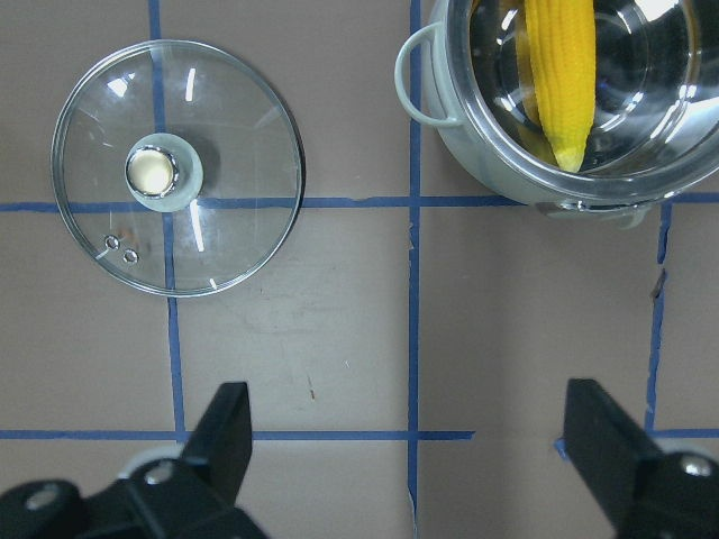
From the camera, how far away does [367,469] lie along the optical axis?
54.6cm

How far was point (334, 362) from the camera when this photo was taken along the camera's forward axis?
0.530 metres

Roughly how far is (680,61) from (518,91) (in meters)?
0.127

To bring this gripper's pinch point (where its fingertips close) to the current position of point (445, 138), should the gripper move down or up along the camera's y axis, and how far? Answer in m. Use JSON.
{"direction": "up", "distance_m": 0.142}

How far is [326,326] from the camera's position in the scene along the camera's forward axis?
525 mm

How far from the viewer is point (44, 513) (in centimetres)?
8.7

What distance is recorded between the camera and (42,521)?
0.281 feet

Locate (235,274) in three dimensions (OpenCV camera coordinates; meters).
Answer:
(-0.132, 0.007, 0.519)

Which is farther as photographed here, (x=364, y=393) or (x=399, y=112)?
(x=364, y=393)

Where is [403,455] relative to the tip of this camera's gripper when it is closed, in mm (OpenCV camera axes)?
(25, 156, 384)

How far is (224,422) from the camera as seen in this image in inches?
4.70

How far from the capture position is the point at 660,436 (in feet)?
1.756

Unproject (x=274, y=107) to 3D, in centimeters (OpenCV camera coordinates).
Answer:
(-8.8, -15.1, 49.4)

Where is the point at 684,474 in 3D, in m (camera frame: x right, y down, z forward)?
(0.058, 0.038, 0.097)

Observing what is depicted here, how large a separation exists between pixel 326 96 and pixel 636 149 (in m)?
0.274

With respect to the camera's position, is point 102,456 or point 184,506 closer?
point 184,506

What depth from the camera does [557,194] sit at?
368 millimetres

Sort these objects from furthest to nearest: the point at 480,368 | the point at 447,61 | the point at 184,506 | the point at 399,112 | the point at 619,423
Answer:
1. the point at 480,368
2. the point at 399,112
3. the point at 447,61
4. the point at 619,423
5. the point at 184,506

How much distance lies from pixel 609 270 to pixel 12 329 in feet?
1.960

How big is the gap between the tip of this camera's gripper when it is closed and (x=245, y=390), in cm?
4.9

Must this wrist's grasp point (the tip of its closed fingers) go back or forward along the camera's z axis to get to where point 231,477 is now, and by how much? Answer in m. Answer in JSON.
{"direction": "back", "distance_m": 0.033}

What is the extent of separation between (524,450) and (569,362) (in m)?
0.103

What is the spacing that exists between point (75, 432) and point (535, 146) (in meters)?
0.531

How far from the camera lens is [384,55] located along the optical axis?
48.6 centimetres

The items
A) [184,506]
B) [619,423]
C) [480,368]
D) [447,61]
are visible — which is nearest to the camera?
[184,506]

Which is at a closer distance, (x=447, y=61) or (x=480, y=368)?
(x=447, y=61)

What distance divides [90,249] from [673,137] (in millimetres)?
524
